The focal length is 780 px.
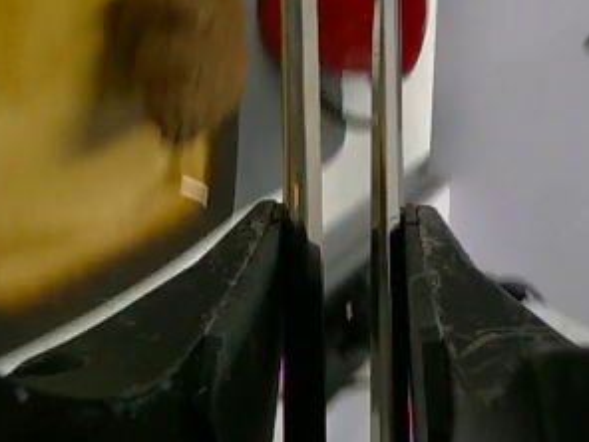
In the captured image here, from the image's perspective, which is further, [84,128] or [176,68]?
[84,128]

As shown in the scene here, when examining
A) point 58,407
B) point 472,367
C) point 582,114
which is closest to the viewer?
point 58,407

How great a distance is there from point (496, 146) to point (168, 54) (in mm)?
623

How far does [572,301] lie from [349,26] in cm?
57.7

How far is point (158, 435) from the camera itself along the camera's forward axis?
67 millimetres

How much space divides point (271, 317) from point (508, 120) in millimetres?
798

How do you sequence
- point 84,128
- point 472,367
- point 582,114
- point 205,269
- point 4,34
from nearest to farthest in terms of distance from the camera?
point 472,367 → point 205,269 → point 4,34 → point 84,128 → point 582,114

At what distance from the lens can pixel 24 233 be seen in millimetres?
347

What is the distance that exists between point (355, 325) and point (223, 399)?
60.6 centimetres

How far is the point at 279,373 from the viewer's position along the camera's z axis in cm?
13.6

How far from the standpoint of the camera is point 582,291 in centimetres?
90.1

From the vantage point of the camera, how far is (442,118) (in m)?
0.905

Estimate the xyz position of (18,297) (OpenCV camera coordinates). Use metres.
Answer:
(-0.111, 0.030, 0.336)

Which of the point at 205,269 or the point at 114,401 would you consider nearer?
the point at 114,401

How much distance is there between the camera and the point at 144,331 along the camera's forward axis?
3.52 inches

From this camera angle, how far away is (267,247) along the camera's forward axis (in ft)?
0.401

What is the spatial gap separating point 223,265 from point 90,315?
0.270m

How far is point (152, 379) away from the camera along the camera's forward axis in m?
0.071

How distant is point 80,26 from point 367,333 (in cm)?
42.4

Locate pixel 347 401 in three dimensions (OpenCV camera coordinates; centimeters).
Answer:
(5.1, 16.6, 74.9)

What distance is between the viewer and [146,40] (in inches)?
13.51

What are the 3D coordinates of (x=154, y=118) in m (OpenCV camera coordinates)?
(-0.060, -0.045, 0.341)
